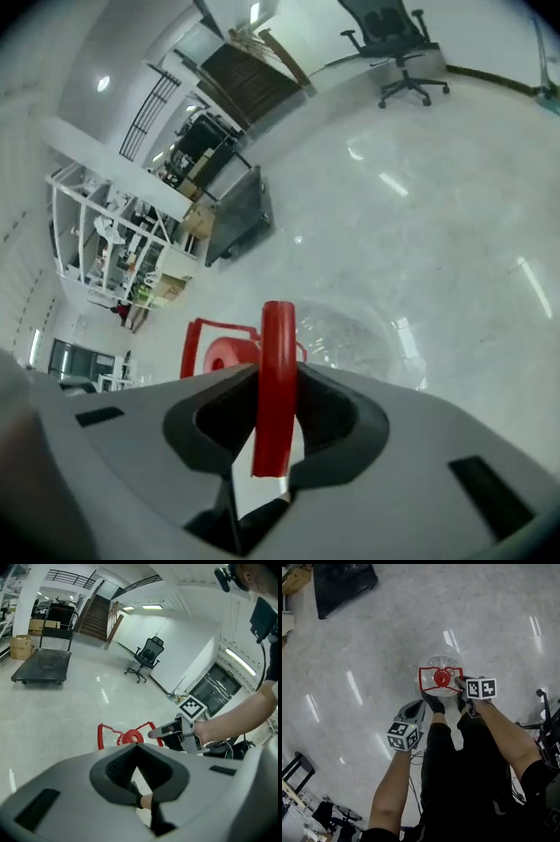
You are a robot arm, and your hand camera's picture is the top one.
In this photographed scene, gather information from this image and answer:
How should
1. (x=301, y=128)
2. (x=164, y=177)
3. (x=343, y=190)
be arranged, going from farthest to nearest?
(x=164, y=177), (x=301, y=128), (x=343, y=190)

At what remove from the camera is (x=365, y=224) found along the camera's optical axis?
67.0cm

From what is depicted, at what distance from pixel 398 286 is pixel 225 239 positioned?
3.445ft

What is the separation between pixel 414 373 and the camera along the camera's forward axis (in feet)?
1.214

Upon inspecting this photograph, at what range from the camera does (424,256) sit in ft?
1.540

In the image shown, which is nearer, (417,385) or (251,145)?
(417,385)

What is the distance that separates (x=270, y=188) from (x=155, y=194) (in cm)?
143.4

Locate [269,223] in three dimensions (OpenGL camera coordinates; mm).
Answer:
(-76, 410, -1166)

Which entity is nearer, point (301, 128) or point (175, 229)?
point (301, 128)

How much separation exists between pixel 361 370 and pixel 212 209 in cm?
209.1

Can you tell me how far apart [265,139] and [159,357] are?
2.846m

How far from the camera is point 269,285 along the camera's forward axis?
919 millimetres

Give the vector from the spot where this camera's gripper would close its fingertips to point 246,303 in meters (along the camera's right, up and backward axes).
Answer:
(-0.198, -0.088, -0.883)

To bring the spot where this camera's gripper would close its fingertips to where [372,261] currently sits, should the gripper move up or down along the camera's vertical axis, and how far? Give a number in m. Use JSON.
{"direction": "up", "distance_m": 0.126}

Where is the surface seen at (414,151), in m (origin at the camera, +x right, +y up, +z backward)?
(0.719, 0.699, -0.609)

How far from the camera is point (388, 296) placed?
1.681ft

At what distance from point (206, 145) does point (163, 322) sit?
3050mm

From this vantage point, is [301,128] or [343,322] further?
[301,128]

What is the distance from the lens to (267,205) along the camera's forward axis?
4.277 feet

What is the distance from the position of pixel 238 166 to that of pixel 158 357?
261.9 centimetres

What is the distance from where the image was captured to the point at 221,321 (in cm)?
109.6

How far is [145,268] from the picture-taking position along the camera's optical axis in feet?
8.333

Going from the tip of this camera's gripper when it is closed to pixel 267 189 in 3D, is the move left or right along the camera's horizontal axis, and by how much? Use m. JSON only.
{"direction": "left", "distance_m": 0.112}

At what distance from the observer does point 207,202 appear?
6.272ft

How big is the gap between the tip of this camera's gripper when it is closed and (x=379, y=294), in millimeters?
561

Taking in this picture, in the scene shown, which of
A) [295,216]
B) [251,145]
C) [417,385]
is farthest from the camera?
[251,145]

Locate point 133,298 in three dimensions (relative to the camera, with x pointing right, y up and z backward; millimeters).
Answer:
(-2752, -330, -2521)
